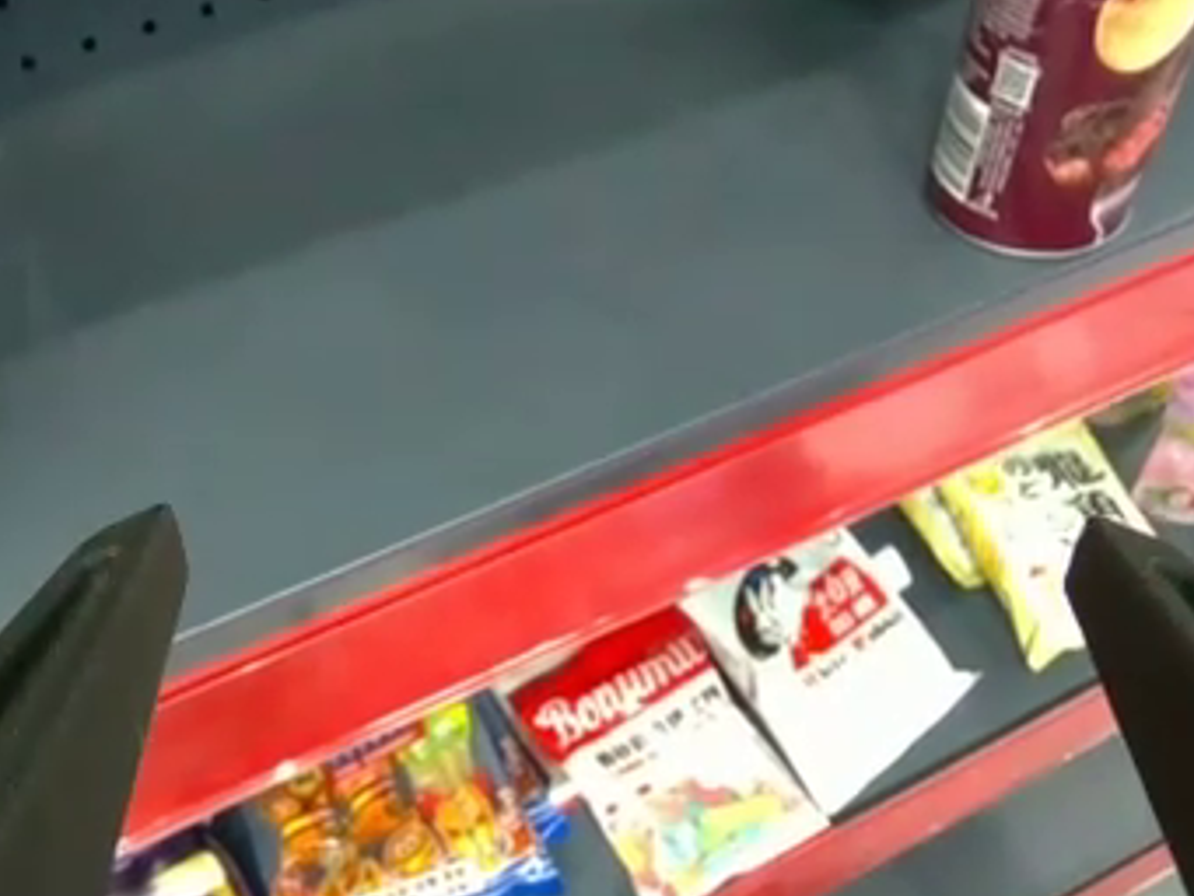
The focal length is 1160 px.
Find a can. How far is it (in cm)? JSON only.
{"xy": [1083, 36], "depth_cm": 32.3}
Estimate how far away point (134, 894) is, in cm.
67.9
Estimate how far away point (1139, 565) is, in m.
0.116
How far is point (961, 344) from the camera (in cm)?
35.4
